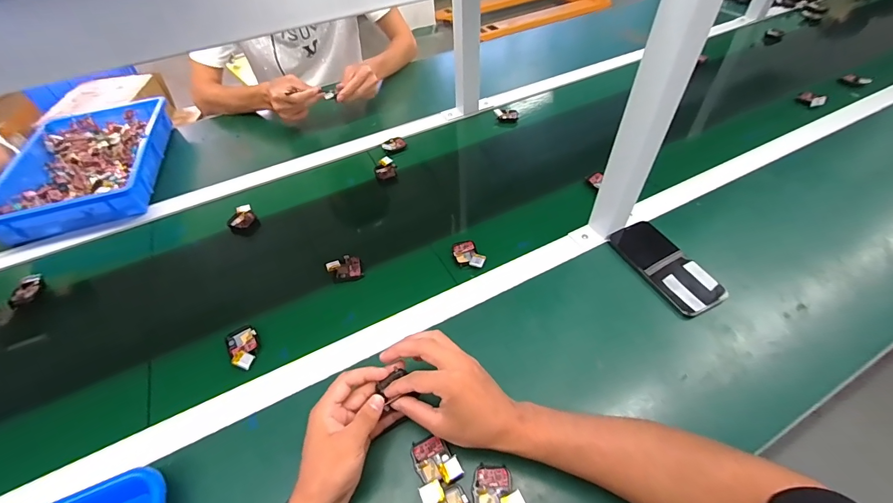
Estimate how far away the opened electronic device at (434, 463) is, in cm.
40.4
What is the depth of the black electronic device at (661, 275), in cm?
55.1
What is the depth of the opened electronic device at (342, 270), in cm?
57.9
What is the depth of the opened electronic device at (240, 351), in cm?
49.9
